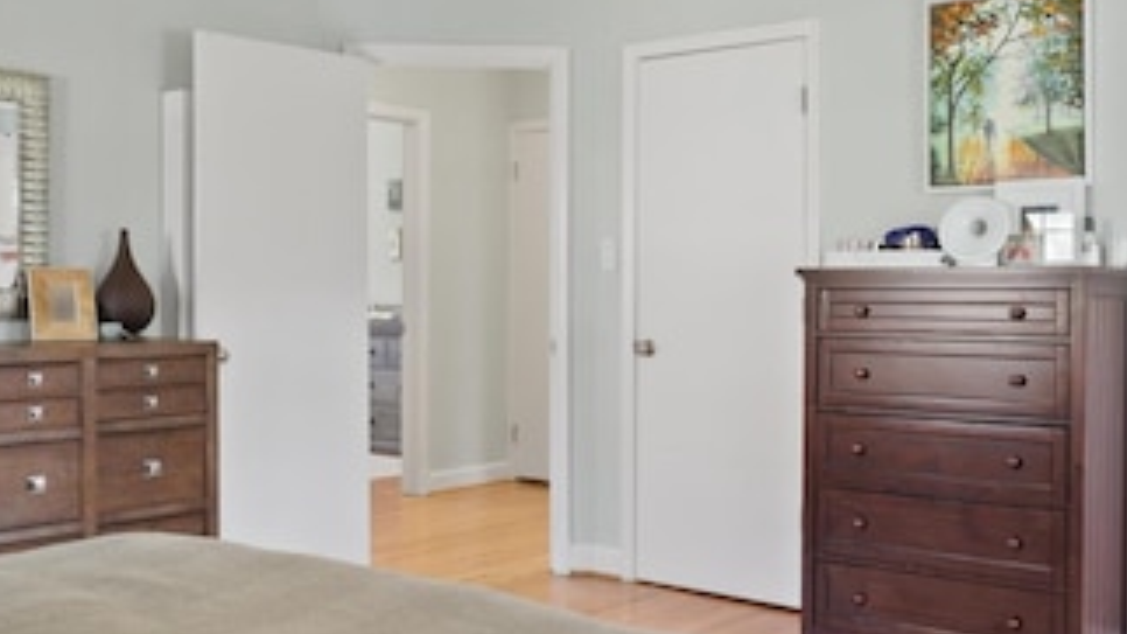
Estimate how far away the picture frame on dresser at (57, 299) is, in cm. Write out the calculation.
Endpoints: (62, 266), (62, 341)
Actual size ≈ 24.0 cm
Size in pixels = 341 − 266 = 75 px
Focal length ≈ 1260 px
Distance from the camera = focal length × actual size ÷ size in pixels = 1260 × 24.0 ÷ 75 = 403.2 cm
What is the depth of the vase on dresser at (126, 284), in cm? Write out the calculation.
Endpoints: (121, 229), (131, 339)
Actual size ≈ 36.0 cm
Size in pixels = √((131 − 121)² + (339 − 229)²) = 110 px
Distance from the camera = focal length × actual size ÷ size in pixels = 1260 × 36.0 ÷ 110 = 412.4 cm
